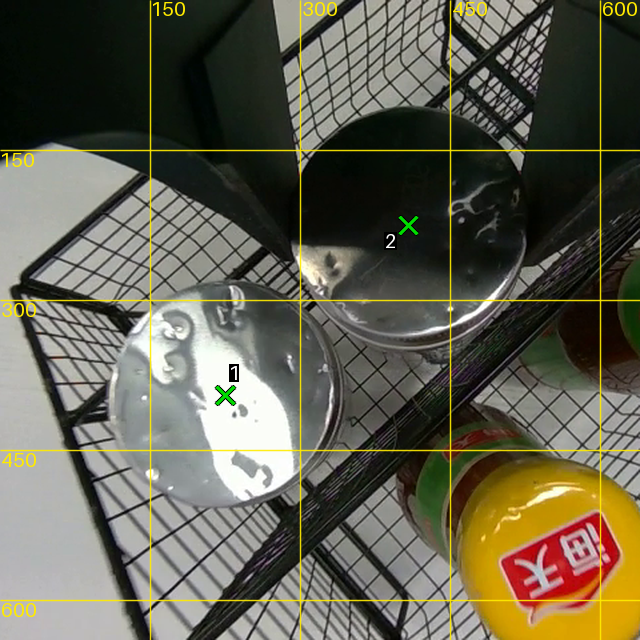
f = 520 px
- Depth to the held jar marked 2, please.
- 12.0 centimetres.
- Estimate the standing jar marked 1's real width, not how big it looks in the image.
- 5.7 centimetres.
